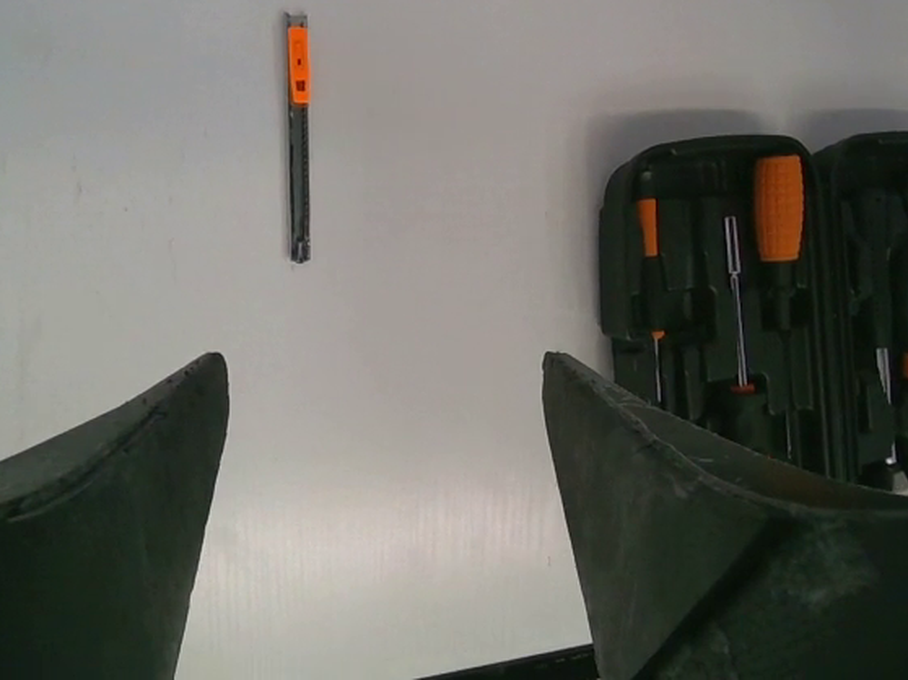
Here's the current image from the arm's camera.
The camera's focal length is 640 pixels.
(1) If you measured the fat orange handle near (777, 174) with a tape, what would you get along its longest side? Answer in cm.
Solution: About 6 centimetres.
